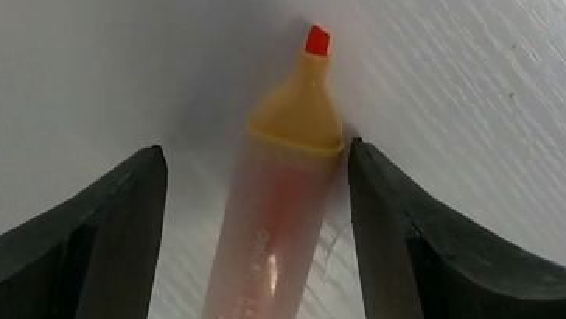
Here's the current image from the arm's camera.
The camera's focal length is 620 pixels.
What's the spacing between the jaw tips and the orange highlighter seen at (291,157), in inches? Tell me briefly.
Straight-line range from the fingertips to the orange highlighter seen at (291,157): 0.4 inches.
